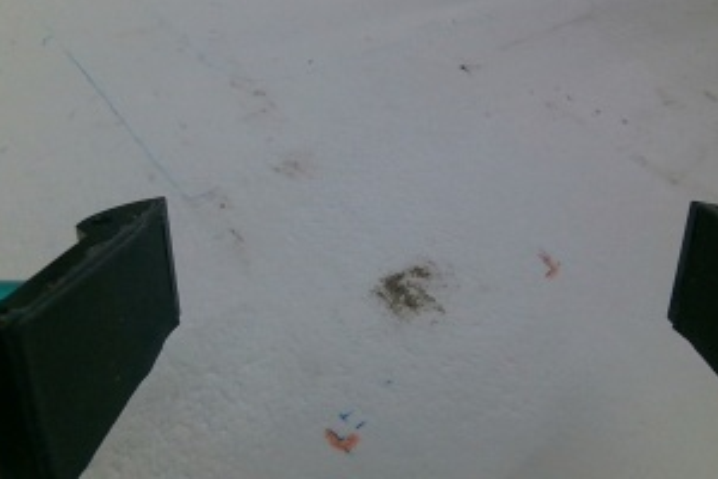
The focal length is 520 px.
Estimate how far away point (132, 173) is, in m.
0.204
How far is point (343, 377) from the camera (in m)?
0.152
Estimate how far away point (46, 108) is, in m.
0.226
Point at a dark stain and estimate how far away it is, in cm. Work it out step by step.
Pixel: (400, 290)
Edges: (381, 301), (430, 289)
Apparent size = √((430 − 381)² + (301 − 289)²) = 50 px
Actual size ≈ 1.8 cm
Distance = focal length × actual size ÷ apparent size = 520 × 1.8 ÷ 50 = 18.7 cm
